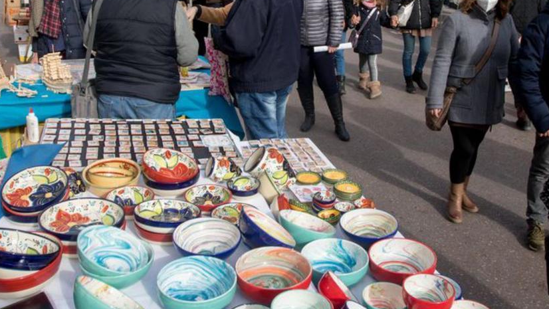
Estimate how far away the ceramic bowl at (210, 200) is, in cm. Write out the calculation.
Edge pixels: (183, 197), (232, 197)
True span ≈ 20.4 cm
Span in pixels = 232 − 183 = 49 px
Focal length ≈ 580 px
Distance = focal length × true span ÷ span in pixels = 580 × 20.4 ÷ 49 = 241.5 cm
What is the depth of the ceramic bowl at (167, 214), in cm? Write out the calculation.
Edge pixels: (133, 211), (200, 214)
True span ≈ 26.3 cm
Span in pixels = √((200 − 133)² + (214 − 211)²) = 67 px
Distance = focal length × true span ÷ span in pixels = 580 × 26.3 ÷ 67 = 227.7 cm
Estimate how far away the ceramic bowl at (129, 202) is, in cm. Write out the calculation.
Edge pixels: (104, 197), (154, 194)
True span ≈ 20.8 cm
Span in pixels = √((154 − 104)² + (197 − 194)²) = 50 px
Distance = focal length × true span ÷ span in pixels = 580 × 20.8 ÷ 50 = 241.3 cm
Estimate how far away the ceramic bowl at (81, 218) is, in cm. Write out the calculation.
Edge pixels: (41, 229), (119, 206)
True span ≈ 31.2 cm
Span in pixels = √((119 − 41)² + (229 − 206)²) = 81 px
Distance = focal length × true span ÷ span in pixels = 580 × 31.2 ÷ 81 = 223.4 cm
